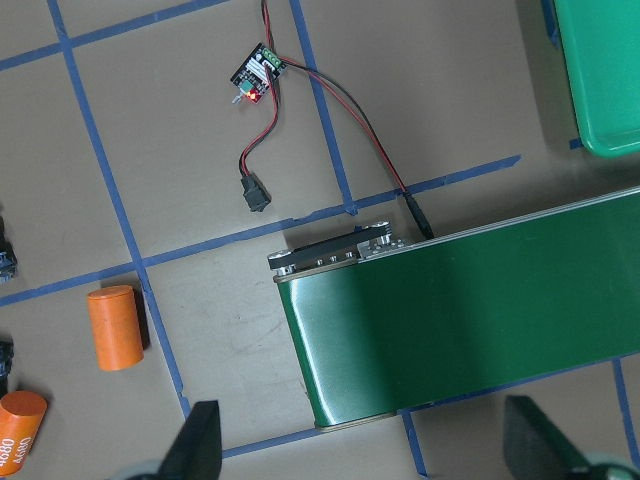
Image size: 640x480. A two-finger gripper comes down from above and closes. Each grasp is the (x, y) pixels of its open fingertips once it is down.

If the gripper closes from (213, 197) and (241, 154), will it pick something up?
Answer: No

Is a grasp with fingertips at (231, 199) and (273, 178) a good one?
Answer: Yes

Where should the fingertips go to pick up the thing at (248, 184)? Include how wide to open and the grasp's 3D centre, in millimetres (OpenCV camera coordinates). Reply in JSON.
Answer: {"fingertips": [[237, 200], [271, 183]], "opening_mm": 42, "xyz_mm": [-72, -53, 492]}

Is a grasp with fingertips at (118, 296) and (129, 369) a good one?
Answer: No

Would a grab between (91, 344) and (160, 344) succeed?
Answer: Yes

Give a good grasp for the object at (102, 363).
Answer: [[88, 338], [157, 315]]

